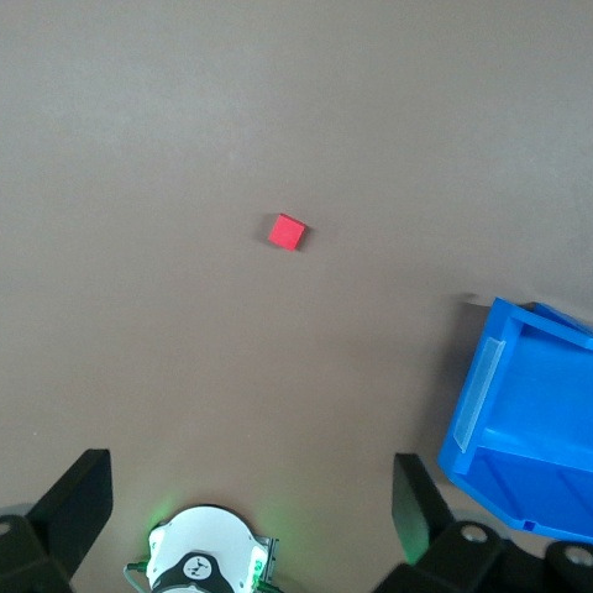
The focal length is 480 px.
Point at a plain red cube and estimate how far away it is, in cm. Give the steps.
Pixel: (285, 234)
Opposite edges: (273, 226), (300, 239)
Apparent span = √((300 - 273)² + (239 - 226)²) = 30 px
Physical span ≈ 3.8 cm
Distance from the camera = focal length × physical span / apparent span = 480 × 3.8 / 30 = 60.8 cm
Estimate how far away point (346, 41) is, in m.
0.575
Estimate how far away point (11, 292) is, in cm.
68.2
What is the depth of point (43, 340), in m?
0.696
